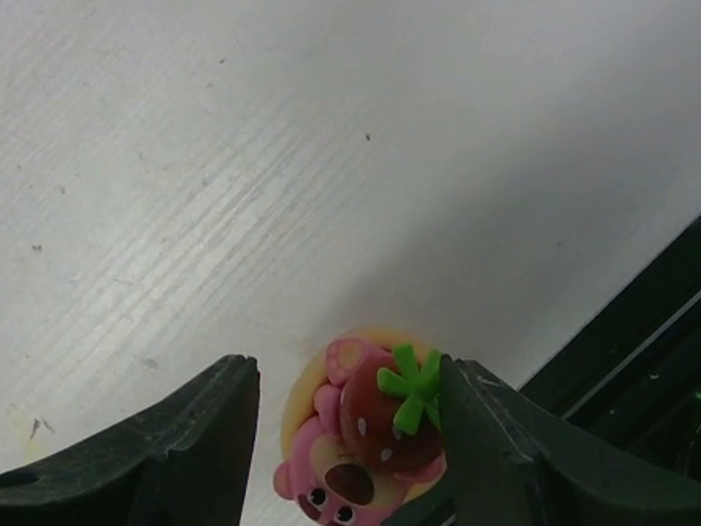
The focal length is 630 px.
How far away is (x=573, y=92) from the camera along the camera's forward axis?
7.41 inches

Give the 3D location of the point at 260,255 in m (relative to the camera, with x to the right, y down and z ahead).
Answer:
(-0.028, -0.002, 0.196)

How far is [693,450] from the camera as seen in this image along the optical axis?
181 millimetres

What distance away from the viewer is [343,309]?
7.73 inches

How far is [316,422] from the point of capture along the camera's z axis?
17.7 centimetres

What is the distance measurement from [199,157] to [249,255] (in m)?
0.035

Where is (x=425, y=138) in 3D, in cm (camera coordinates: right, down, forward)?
(2.3, -3.8, 19.1)

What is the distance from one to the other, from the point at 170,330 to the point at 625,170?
0.493 ft

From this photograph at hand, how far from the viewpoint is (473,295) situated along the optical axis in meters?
0.194

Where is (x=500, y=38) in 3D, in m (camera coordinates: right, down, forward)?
(0.045, -0.068, 0.188)

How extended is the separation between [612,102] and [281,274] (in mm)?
114

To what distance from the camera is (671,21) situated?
18.5 cm

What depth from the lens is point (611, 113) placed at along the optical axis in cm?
18.8

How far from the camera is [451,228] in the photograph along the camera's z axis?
0.193 metres

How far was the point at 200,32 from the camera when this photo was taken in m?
0.192

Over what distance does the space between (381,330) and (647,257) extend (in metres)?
0.085

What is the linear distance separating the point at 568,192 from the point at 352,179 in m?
0.066

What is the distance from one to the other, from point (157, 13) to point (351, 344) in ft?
0.387
